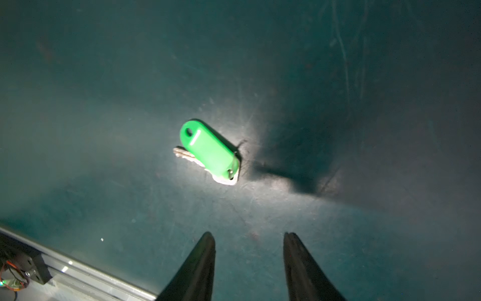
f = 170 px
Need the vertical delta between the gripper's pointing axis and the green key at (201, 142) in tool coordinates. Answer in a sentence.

Measured in the wrist cam image, the green key at (201, 142)'s vertical distance from the end effector's aim line is 0.037 meters up.

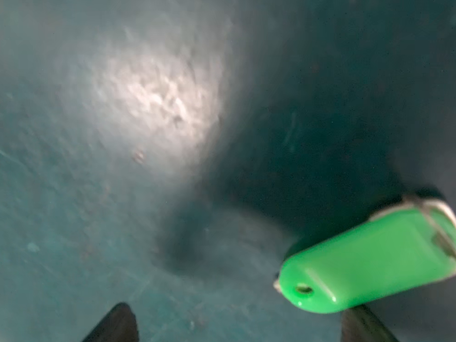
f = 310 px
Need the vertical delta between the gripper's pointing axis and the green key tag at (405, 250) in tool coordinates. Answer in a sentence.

Measured in the wrist cam image, the green key tag at (405, 250)'s vertical distance from the end effector's aim line is 0.032 meters up.

